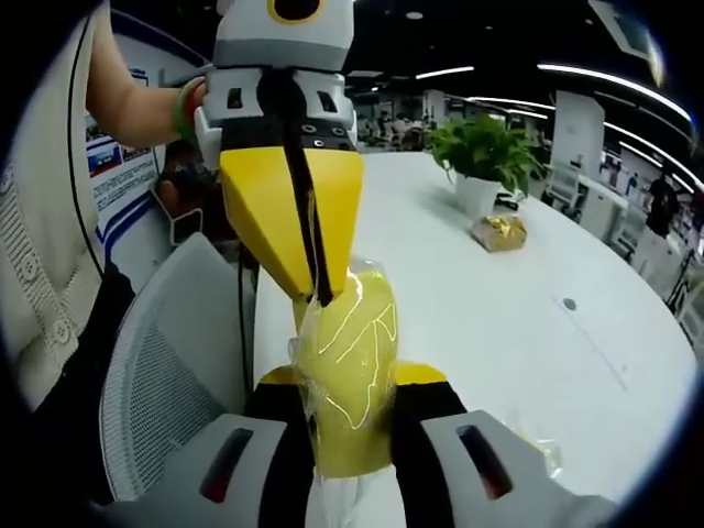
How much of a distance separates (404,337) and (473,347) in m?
0.109

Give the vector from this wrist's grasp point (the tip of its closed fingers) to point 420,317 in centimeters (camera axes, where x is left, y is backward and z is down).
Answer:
(-9.7, -23.0, 3.7)

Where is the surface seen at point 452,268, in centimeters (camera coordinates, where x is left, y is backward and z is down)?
(-20.7, -45.5, 1.8)

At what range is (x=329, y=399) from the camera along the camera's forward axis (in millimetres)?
68

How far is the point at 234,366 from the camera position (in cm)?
27.7

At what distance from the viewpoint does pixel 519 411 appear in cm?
19.5

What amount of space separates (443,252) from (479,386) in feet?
1.072

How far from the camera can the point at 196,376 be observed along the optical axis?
207mm

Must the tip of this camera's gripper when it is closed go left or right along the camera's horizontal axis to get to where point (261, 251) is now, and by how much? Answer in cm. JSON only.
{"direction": "left", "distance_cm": 3.6}

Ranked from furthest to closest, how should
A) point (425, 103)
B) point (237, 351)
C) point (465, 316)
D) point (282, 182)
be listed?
point (425, 103) → point (465, 316) → point (237, 351) → point (282, 182)

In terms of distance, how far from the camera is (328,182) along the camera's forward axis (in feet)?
0.226

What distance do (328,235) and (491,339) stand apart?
35.3 cm

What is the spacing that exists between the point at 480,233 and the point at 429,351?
36.7 centimetres

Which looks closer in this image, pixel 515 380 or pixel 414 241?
pixel 515 380

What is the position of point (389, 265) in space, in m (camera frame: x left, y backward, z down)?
(-0.075, -0.477, 0.011)

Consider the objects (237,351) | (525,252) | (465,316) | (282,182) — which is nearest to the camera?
(282,182)

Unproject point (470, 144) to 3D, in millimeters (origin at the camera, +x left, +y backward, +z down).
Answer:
(-333, -543, -331)

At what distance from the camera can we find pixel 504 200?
0.734 meters

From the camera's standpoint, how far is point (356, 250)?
0.533 meters

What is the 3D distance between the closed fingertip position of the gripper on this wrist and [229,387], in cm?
24.2

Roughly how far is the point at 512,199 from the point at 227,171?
101.7cm

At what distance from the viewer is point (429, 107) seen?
455.7cm

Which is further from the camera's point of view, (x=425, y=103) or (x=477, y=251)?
(x=425, y=103)

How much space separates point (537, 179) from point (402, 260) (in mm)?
4085

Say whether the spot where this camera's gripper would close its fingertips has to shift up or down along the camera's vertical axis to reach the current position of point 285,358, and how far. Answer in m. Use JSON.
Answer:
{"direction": "down", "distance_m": 0.085}

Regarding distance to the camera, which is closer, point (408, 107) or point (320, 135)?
point (320, 135)

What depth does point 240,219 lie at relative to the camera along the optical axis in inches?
2.39
